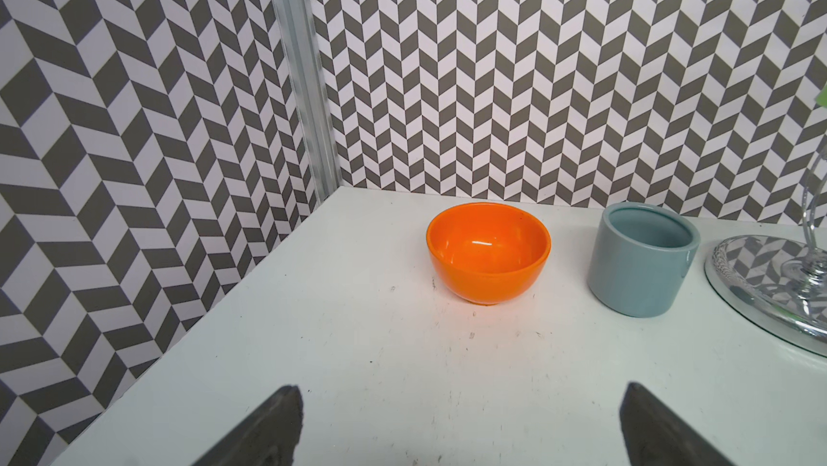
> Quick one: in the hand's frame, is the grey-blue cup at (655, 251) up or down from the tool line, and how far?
Down: 66 millimeters
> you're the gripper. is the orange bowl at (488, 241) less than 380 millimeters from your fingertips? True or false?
True
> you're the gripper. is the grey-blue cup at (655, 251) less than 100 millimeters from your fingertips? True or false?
False
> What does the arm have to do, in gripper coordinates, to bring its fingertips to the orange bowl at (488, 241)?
Right: 62 millimeters, down: 126 millimeters and forward: 262 millimeters
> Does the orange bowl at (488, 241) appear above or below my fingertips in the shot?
Above
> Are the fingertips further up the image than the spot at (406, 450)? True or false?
True
